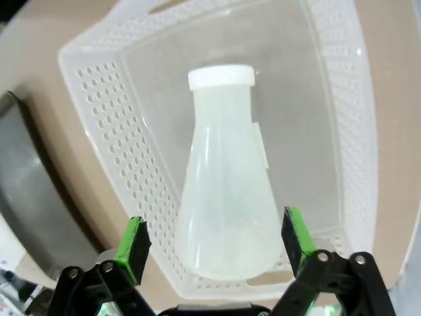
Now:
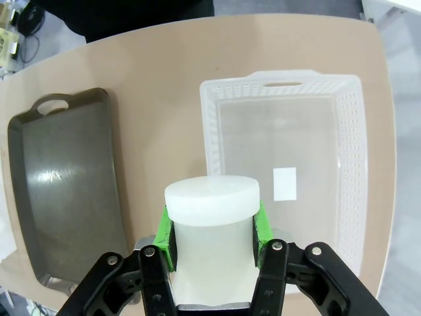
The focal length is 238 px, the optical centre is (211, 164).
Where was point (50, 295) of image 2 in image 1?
hidden
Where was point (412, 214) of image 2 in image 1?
out of view
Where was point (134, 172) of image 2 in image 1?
[71, 167]
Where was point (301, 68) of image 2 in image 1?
out of view
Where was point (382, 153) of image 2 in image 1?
[406, 79]
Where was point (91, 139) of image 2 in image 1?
[26, 143]
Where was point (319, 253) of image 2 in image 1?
on the gripper
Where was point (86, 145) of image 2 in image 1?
[25, 149]
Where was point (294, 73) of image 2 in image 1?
out of view
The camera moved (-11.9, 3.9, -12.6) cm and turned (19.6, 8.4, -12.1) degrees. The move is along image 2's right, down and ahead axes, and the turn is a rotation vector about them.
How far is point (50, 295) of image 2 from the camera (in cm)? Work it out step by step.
Match in image 1: hidden, so can't triangulate
Estimated depth: about 43.5 cm
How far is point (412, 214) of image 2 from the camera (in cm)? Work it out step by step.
Match in image 1: out of view, so can't triangulate
Estimated depth: about 79.9 cm
